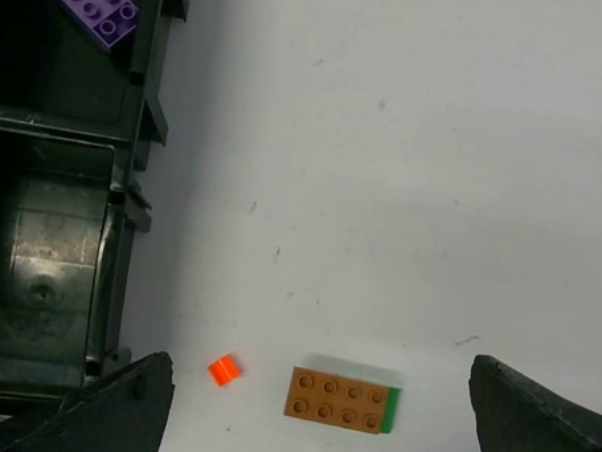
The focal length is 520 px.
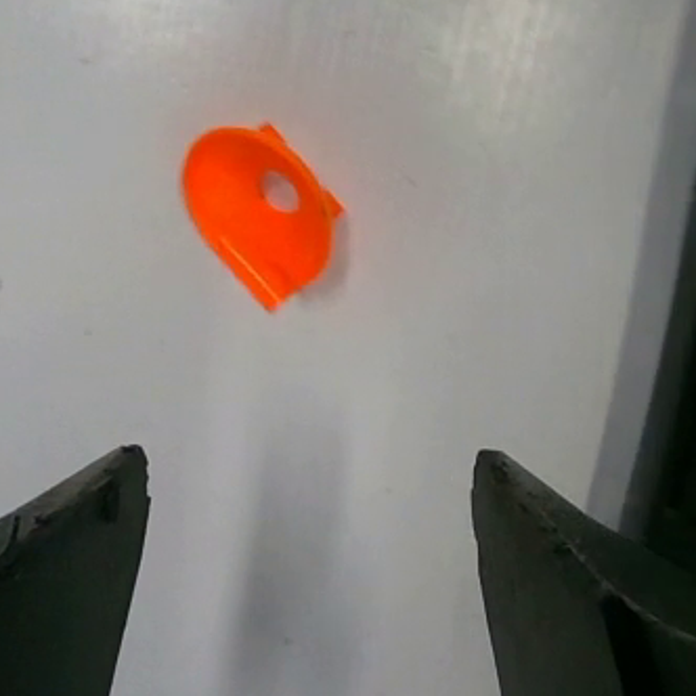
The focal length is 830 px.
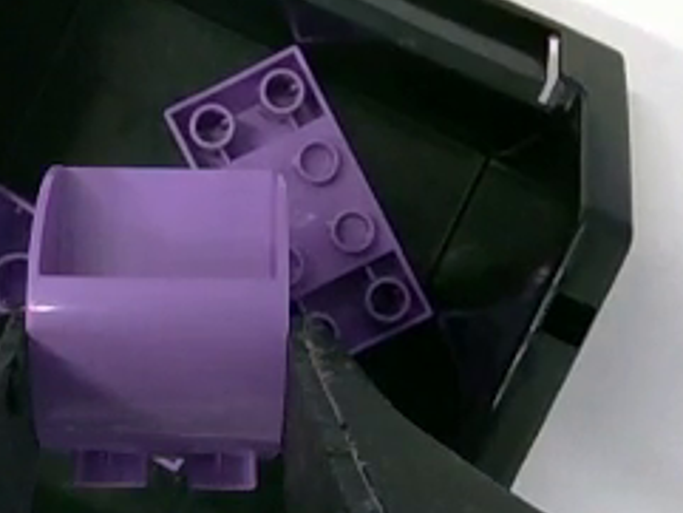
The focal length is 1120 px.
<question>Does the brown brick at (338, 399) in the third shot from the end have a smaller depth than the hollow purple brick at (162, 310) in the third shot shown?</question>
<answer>no</answer>
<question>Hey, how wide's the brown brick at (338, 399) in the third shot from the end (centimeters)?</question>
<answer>3.0 cm</answer>
